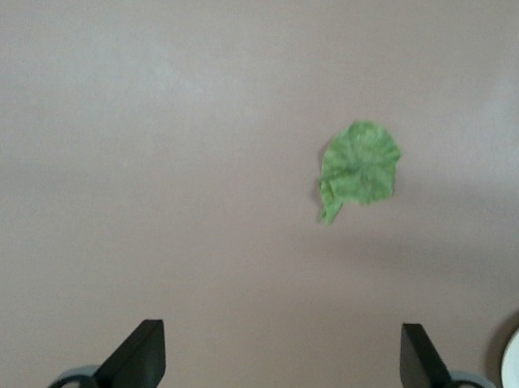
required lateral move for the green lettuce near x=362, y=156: Right
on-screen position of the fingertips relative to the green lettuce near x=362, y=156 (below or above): Below
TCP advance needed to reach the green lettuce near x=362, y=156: 15.7 in
